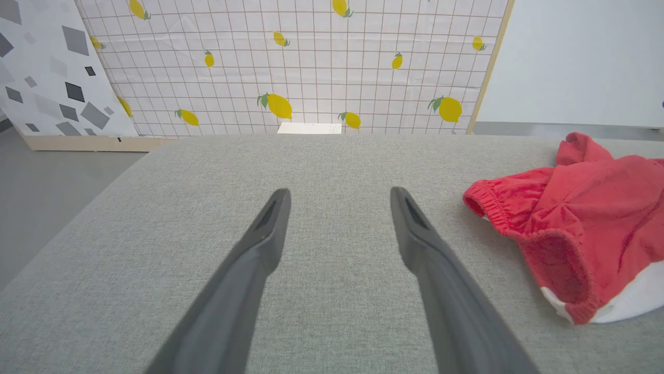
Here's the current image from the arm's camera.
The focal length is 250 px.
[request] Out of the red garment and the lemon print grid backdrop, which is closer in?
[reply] The red garment
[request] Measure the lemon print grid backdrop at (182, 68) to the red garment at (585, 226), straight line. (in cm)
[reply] 101.7 cm
